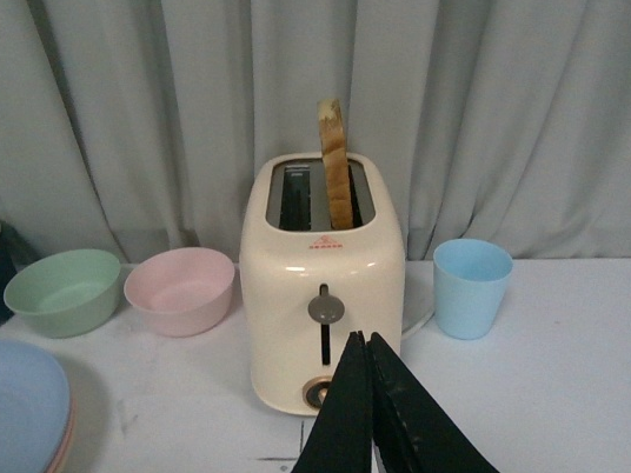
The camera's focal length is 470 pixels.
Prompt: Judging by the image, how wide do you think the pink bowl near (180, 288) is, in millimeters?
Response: 111

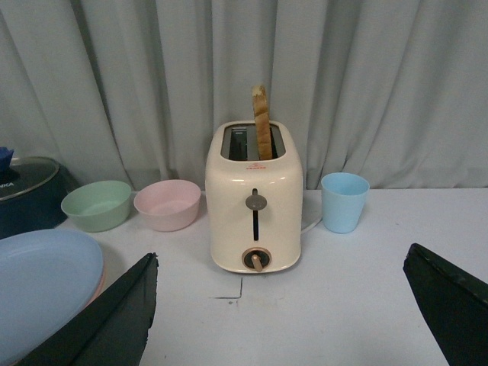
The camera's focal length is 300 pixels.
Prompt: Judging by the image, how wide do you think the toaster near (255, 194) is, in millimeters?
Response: 121

